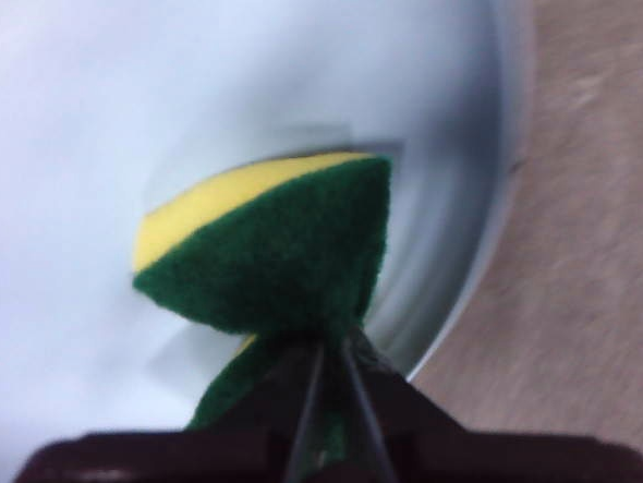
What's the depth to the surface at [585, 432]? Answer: 21.9cm
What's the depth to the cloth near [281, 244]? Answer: 13.6cm
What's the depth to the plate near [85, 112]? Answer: 16.4cm
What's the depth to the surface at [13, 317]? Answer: 16.5cm
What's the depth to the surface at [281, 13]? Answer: 16.8cm
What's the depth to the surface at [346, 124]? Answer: 17.8cm
